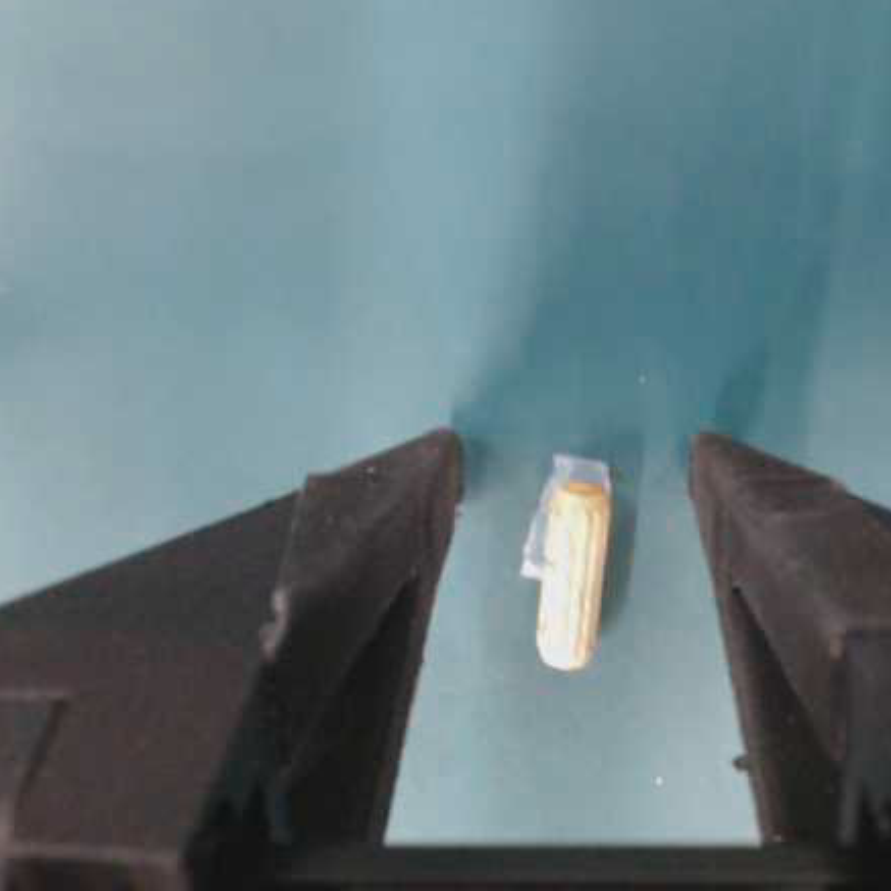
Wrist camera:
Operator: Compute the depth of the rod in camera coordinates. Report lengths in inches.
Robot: It's 7.1 in away.
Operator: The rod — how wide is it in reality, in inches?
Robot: I'd estimate 0.5 in.
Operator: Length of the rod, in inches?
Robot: About 1.2 in, I think.
